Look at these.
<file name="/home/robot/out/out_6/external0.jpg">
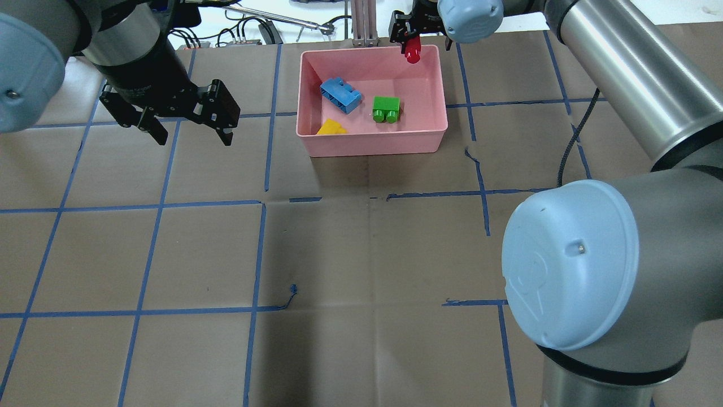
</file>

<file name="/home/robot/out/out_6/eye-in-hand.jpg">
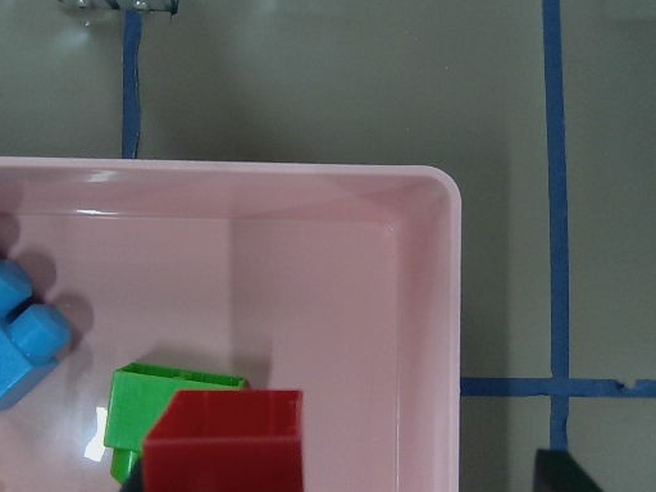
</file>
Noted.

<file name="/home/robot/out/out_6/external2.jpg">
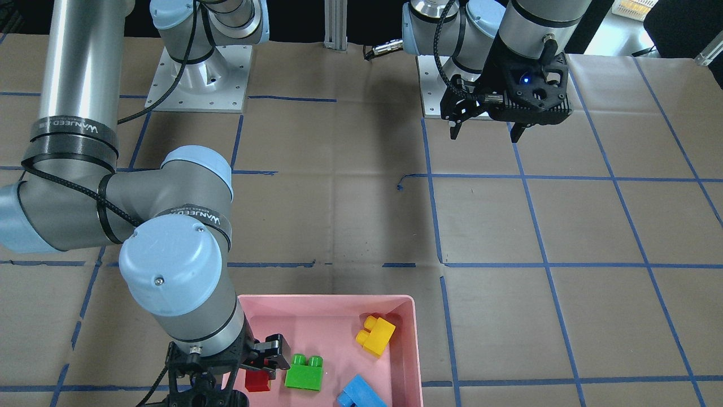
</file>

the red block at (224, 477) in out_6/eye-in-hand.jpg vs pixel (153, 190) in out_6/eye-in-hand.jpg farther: pixel (153, 190) in out_6/eye-in-hand.jpg
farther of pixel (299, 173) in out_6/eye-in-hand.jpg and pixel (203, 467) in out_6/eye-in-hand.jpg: pixel (299, 173) in out_6/eye-in-hand.jpg
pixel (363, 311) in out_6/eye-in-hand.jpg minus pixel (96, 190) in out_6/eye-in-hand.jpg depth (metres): 0.057
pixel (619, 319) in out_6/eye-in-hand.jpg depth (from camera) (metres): 0.335
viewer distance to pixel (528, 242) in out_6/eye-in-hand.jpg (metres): 0.337
